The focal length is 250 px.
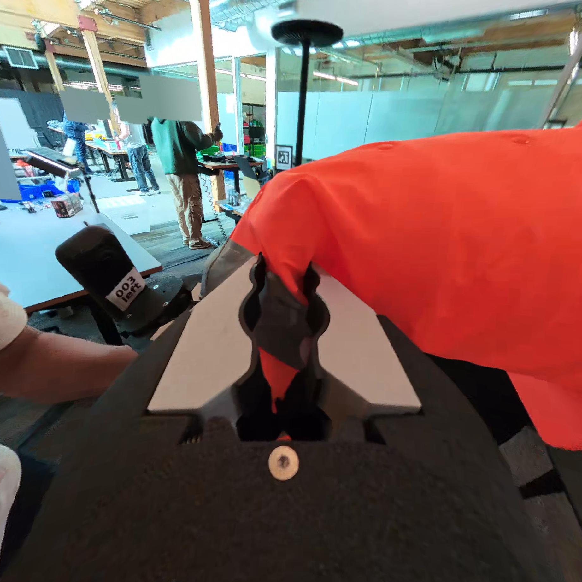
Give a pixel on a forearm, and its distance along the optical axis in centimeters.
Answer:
[51, 365], 33.1 centimeters

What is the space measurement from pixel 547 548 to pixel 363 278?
6.180ft

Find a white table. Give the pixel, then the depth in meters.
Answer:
(34, 247), 1.634 meters

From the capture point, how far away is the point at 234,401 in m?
0.069

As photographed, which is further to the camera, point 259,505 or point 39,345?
point 39,345

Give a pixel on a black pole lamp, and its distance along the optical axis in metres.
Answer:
(303, 100), 1.573 metres

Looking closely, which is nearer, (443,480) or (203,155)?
(443,480)

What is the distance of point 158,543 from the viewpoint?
4.1 cm

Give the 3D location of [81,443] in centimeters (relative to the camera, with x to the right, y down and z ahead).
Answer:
(-4.7, 3.4, 5.6)

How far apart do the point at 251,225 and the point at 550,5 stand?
151.28 inches

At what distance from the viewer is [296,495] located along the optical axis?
0.150 feet

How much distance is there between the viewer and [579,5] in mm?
2116

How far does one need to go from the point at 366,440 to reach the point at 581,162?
156 millimetres

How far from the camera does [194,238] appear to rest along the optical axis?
327.3 cm

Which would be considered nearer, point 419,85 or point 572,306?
point 572,306

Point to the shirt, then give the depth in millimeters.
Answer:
[428,247], 119 millimeters

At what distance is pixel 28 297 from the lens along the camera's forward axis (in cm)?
120.6

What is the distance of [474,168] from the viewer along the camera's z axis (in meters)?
0.120

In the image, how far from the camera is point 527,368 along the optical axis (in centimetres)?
14.3

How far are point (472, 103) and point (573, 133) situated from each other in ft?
12.417

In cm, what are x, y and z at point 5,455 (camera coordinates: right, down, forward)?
(-35.1, 20.1, 31.1)
